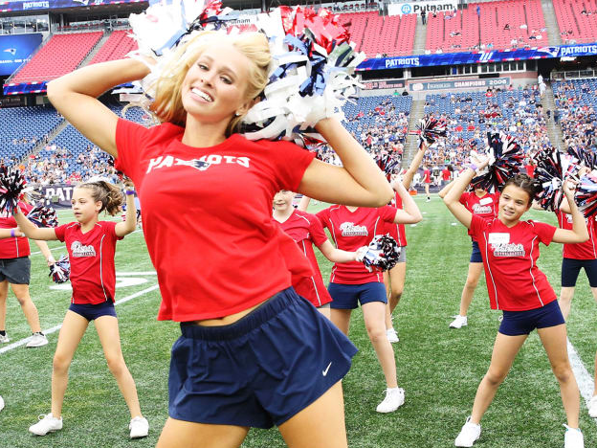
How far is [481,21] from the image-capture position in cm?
5114

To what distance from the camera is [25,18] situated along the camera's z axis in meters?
53.8

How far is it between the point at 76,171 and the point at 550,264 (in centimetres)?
3076

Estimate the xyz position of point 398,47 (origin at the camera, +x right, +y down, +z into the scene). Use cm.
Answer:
(627, -1127, 4992)

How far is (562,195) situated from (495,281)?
25.5 inches

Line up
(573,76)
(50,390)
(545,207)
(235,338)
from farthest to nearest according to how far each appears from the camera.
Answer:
(573,76) > (50,390) > (545,207) > (235,338)

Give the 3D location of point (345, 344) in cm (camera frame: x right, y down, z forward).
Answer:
(14, 36, 227)

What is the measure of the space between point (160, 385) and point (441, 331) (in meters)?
3.38

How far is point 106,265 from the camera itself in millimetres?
5073

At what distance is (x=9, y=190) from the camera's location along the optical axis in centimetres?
433

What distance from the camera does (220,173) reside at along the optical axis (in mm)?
2066

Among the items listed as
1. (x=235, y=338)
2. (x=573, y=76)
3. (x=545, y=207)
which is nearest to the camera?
(x=235, y=338)

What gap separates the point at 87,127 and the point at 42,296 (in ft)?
33.3

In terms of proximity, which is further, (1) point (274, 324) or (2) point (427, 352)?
(2) point (427, 352)

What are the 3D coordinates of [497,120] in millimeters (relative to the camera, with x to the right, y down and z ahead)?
(10895, -5691, 43495)

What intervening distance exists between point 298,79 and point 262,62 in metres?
0.13

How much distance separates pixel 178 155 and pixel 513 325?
312 cm

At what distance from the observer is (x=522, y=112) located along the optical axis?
143 feet

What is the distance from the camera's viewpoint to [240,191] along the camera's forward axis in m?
2.06

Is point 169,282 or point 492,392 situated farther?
point 492,392

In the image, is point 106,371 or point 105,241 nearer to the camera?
point 105,241

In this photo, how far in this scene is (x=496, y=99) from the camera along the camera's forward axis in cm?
4605

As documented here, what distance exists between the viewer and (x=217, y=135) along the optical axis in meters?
2.19
